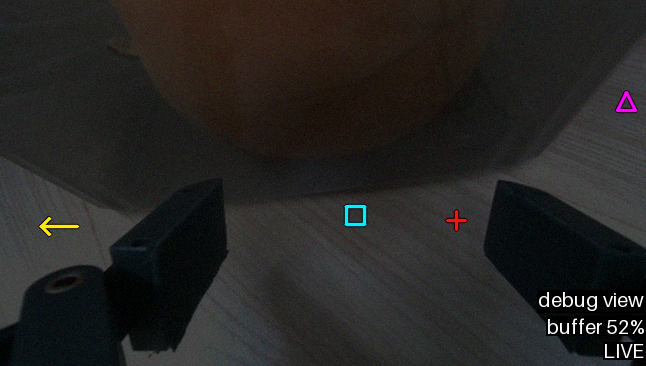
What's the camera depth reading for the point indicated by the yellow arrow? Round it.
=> 14 cm
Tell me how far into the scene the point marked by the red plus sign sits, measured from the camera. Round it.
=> 12 cm
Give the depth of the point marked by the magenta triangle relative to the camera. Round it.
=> 14 cm
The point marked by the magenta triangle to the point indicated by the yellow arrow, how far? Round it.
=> 25 cm
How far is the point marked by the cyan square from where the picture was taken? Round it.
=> 12 cm
